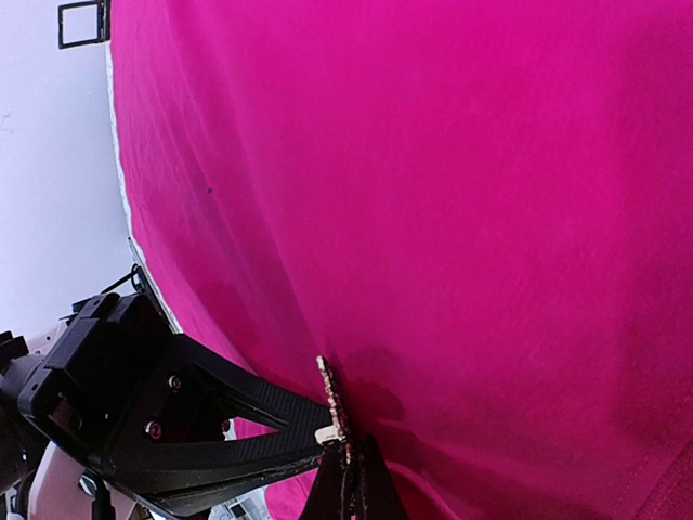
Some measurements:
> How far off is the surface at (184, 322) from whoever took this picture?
31 cm
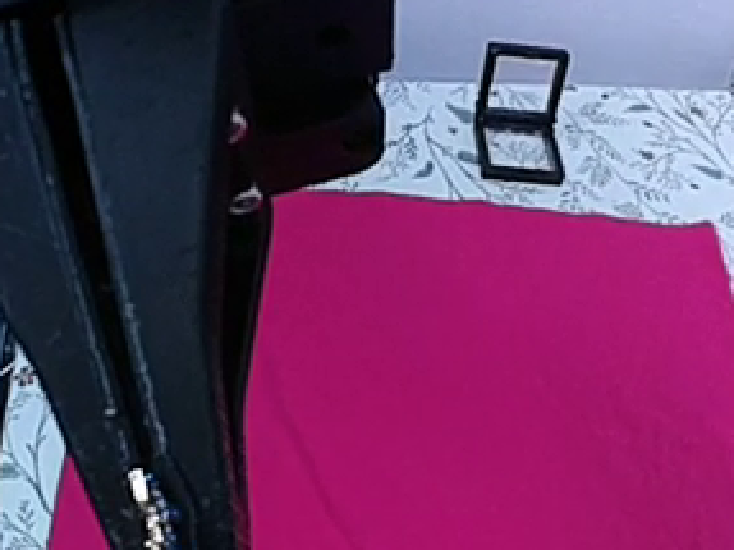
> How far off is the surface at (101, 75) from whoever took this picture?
10 cm
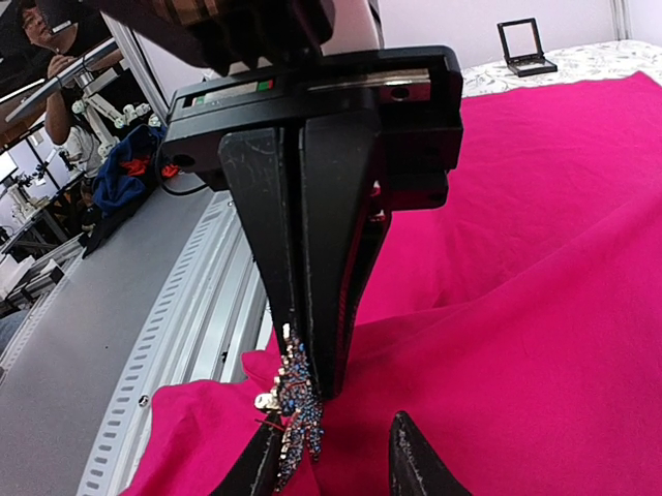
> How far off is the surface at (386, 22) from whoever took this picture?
56 cm
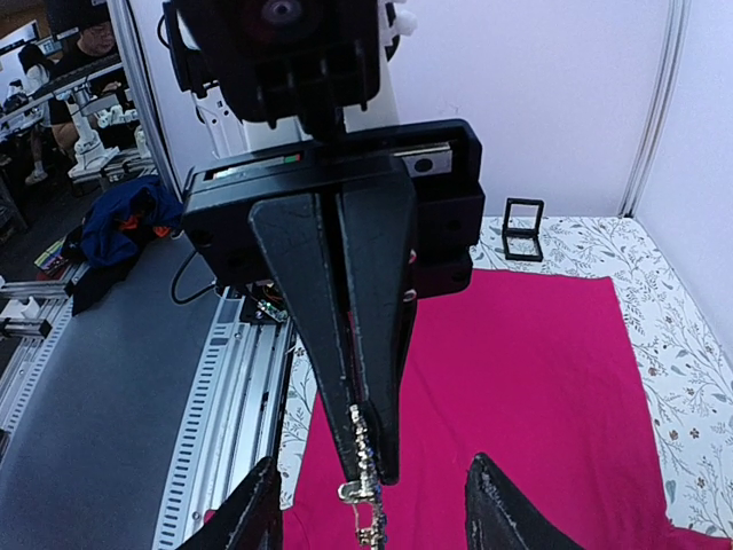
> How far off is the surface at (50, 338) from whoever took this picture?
57 cm
